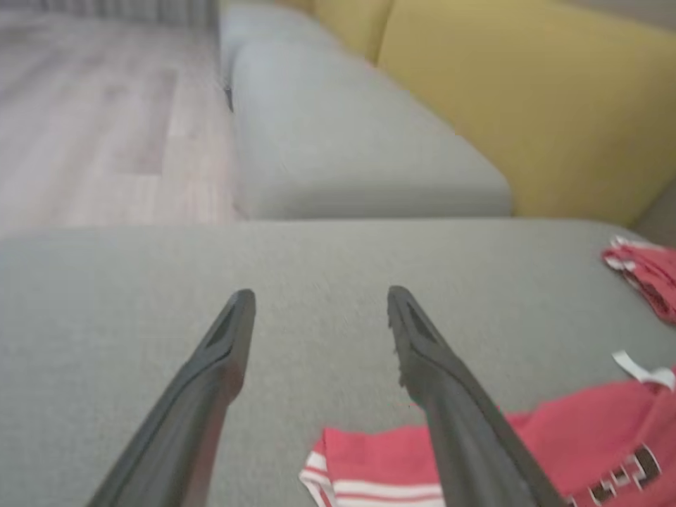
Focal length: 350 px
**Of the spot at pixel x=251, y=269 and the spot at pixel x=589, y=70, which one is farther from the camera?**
The spot at pixel x=589, y=70.

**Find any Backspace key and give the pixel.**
Not in view.

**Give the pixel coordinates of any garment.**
x=629, y=437

